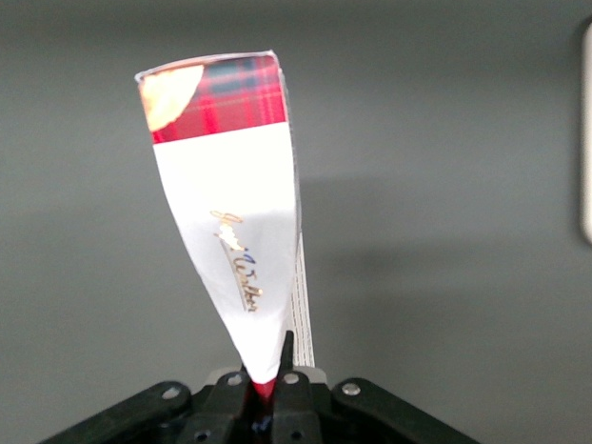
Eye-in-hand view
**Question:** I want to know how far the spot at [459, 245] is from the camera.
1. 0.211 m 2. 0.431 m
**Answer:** 2.

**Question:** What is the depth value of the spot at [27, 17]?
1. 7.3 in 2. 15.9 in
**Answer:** 2.

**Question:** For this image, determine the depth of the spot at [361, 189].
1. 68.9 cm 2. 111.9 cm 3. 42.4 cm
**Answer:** 3.

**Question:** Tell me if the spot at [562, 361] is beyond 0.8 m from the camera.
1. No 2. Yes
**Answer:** 1.

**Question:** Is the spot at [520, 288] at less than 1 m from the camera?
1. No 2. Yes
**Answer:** 2.

